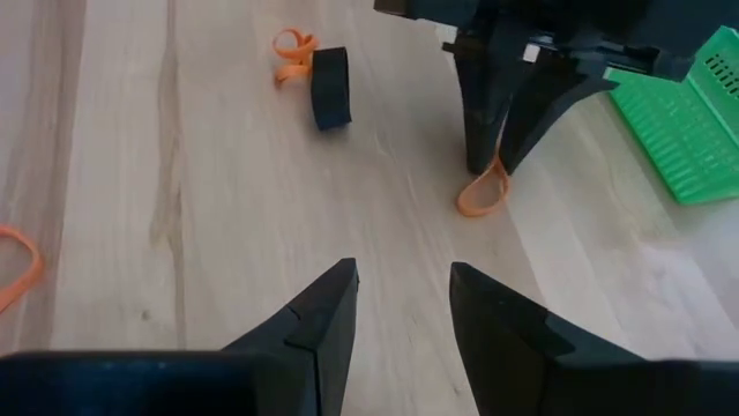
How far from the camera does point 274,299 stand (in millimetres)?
174

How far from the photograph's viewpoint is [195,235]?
0.581ft

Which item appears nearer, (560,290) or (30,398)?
(30,398)

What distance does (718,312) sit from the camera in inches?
9.81

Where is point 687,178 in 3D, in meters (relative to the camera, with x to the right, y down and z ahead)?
(0.235, -0.023, 0.276)

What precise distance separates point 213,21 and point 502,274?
0.240 meters

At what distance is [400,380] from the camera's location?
0.174m

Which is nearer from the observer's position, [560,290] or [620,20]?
[620,20]

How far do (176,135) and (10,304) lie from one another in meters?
0.100

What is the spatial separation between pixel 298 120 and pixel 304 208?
0.059 meters

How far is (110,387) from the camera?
0.114 ft

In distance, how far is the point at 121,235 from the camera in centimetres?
16.8

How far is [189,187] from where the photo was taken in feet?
0.612

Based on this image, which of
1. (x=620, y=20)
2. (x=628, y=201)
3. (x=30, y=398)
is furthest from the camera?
(x=628, y=201)

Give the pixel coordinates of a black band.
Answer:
(329, 86)

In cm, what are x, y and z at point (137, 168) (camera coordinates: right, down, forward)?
(-11.6, -2.1, 18.3)

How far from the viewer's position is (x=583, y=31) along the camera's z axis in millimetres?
183

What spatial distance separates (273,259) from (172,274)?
1.74 inches
